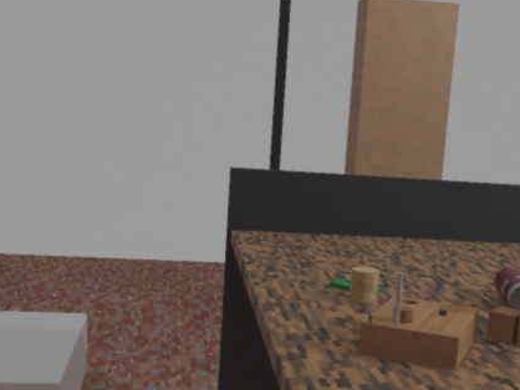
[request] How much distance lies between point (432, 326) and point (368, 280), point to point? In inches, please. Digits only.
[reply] 11.1
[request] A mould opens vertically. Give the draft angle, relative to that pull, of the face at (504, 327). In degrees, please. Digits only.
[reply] 0
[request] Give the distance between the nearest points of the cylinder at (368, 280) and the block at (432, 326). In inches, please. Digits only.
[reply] 4.6
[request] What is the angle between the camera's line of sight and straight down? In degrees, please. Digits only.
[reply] 83
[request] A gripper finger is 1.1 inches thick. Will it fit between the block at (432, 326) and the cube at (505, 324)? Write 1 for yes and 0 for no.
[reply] 0
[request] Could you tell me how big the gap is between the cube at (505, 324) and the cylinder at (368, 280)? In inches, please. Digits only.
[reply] 8.7
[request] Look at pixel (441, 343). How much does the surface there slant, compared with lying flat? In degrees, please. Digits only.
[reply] 90
